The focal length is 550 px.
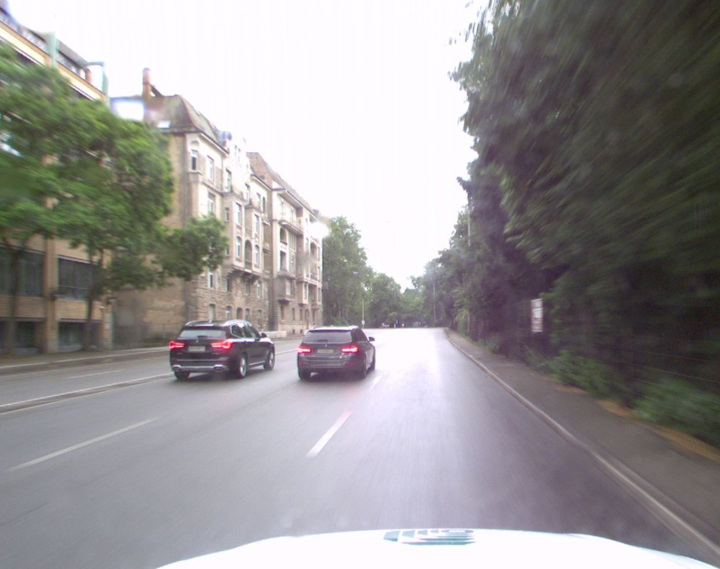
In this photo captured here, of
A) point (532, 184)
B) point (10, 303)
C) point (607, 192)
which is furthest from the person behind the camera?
point (10, 303)

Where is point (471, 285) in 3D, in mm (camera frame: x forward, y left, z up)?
(20622, -4348, -85)

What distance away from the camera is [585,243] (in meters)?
6.43

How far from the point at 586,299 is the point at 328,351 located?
7.45 metres

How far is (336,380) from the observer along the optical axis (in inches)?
550

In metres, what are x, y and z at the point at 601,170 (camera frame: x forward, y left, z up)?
(5.25, -2.39, 1.09)

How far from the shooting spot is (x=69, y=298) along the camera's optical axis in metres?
41.0

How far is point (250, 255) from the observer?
197 feet

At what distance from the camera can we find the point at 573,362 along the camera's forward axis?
427 inches

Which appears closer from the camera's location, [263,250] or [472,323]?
[472,323]

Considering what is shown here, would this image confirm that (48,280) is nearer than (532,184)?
No

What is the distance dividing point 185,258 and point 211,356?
2328cm

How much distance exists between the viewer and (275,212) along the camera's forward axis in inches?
2875

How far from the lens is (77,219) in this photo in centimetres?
2629

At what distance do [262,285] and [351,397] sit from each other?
56100 millimetres

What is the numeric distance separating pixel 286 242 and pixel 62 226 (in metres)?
51.3

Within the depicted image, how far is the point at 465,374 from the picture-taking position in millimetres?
15200

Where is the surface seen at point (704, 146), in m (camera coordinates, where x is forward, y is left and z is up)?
(3.76, -2.48, 0.97)

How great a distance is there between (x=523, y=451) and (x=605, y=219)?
2.71 meters

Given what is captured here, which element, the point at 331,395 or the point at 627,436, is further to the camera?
the point at 331,395

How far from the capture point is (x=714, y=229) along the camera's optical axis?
3628 millimetres

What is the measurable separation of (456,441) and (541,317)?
7873 mm

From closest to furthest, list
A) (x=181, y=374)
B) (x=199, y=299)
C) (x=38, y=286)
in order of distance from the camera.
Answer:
(x=181, y=374), (x=38, y=286), (x=199, y=299)
